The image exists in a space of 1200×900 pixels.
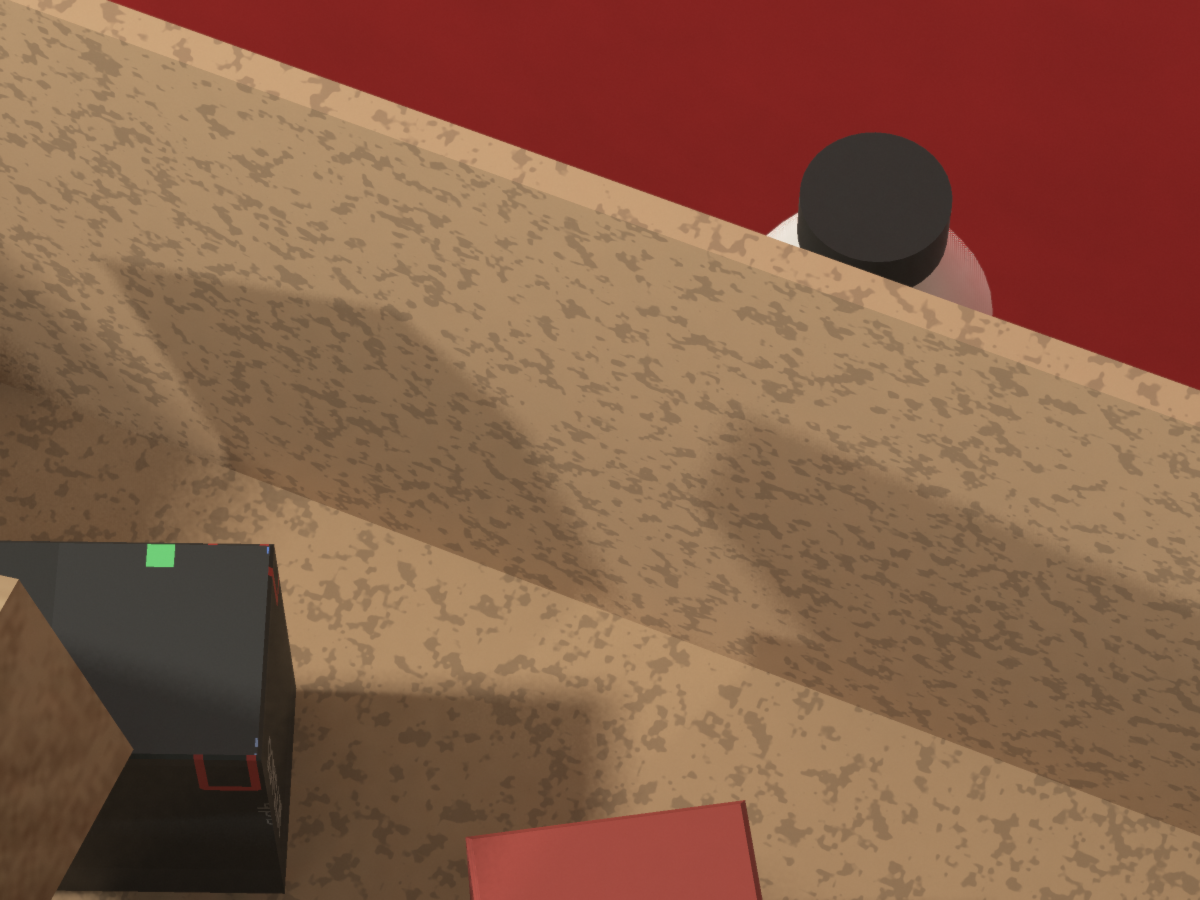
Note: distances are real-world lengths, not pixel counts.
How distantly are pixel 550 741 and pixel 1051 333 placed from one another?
1.555 ft

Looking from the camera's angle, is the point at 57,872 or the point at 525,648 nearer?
the point at 57,872

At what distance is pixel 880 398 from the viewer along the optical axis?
0.80 metres

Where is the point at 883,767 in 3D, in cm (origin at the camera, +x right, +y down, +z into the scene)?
(6.2, 6.9, 91.0)

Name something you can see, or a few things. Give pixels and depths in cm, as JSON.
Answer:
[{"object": "box", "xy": [178, 706], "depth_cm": 84.0}]

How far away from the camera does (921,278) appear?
823 millimetres

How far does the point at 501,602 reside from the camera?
3.051 feet

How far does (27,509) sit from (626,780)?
150mm

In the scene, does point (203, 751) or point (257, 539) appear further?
point (257, 539)

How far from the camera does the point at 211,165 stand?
82.9cm

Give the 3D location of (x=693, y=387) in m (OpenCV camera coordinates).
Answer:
(0.018, -0.012, 0.825)

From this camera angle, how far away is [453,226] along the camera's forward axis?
810 millimetres

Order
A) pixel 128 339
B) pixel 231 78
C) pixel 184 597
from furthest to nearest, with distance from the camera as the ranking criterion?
pixel 128 339 > pixel 184 597 > pixel 231 78

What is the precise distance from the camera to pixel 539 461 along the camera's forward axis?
34.64 inches

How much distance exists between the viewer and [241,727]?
0.84m

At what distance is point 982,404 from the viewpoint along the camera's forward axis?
78.5 centimetres

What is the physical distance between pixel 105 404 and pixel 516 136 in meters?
0.47

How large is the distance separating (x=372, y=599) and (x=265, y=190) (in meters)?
0.13
